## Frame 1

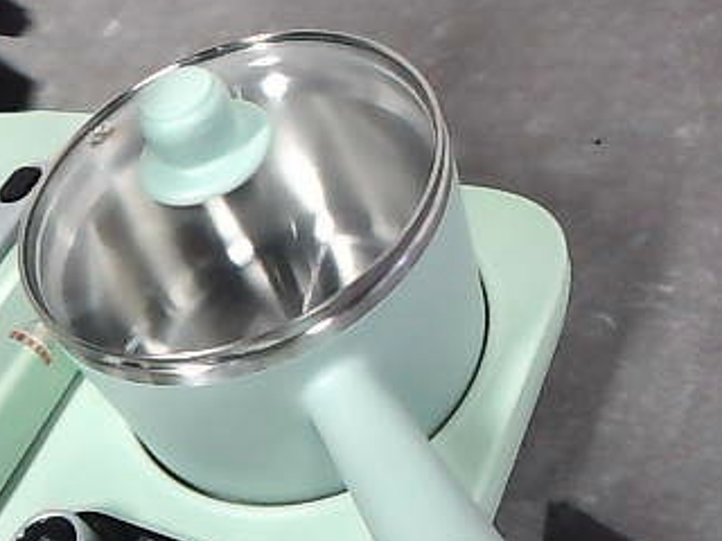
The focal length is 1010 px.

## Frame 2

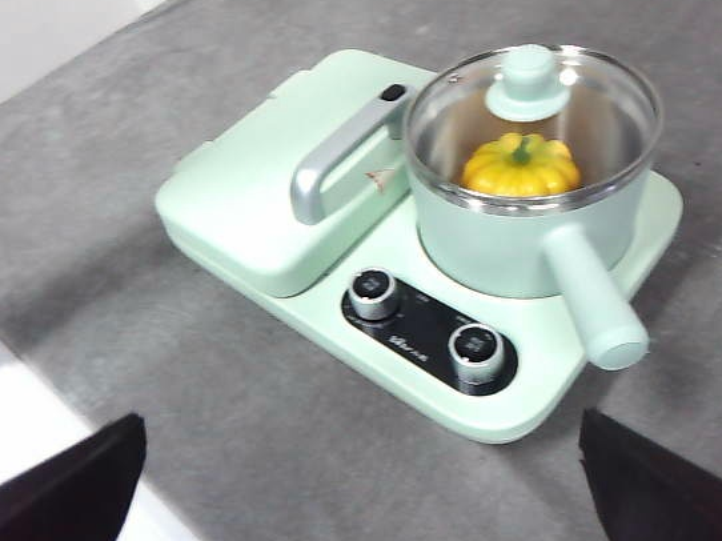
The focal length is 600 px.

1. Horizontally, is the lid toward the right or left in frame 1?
Left
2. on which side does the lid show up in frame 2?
Right
